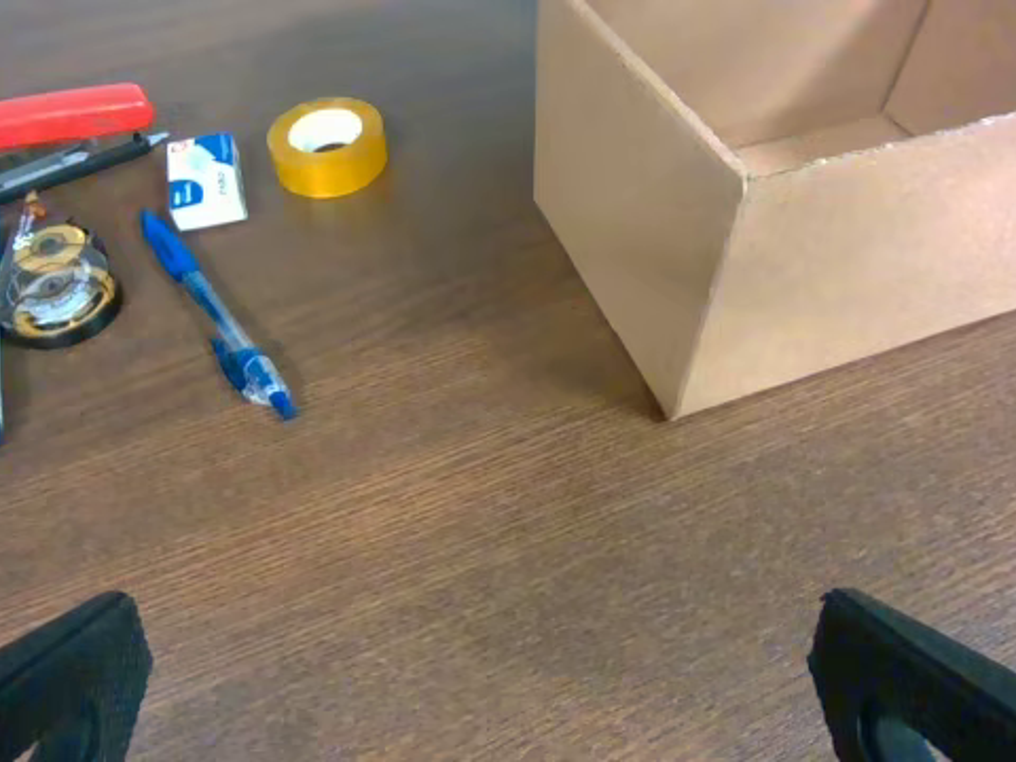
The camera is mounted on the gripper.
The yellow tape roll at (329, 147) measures 2.0 in across.
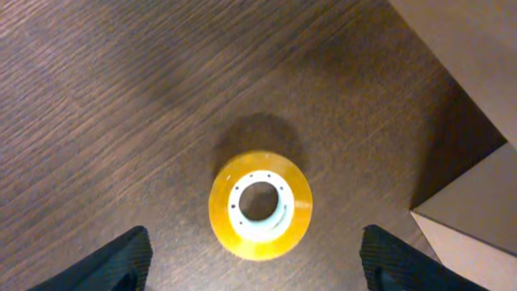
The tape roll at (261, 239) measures 2.1 in across.
